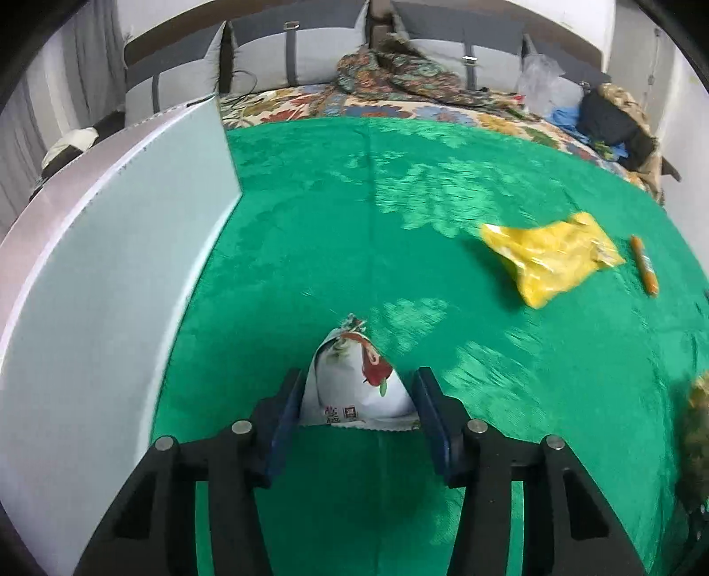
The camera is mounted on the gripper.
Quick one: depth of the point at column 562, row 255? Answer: About 14.5 centimetres.
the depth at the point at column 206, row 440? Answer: About 7.1 centimetres.
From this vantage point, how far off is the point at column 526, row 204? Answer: About 21.1 centimetres.
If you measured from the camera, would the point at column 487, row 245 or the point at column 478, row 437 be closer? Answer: The point at column 478, row 437.
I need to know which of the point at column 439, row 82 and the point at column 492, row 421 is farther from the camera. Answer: The point at column 439, row 82.
